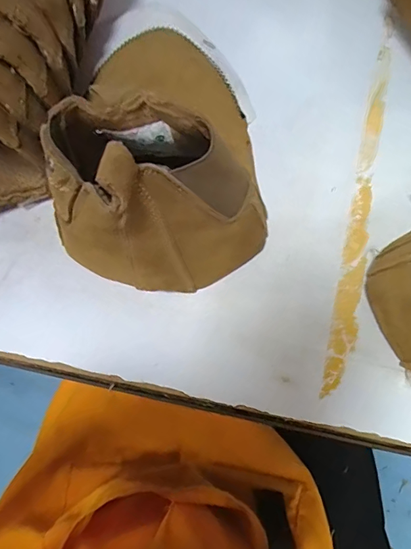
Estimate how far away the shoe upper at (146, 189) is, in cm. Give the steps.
Edges: (153, 7), (153, 291)
True span ≈ 20.0 cm
Span in the image = 291 - 7 = 284 px
Focal length ≈ 430 px
Depth = focal length × true span / span in the image = 430 × 20.0 / 284 = 30.3 cm
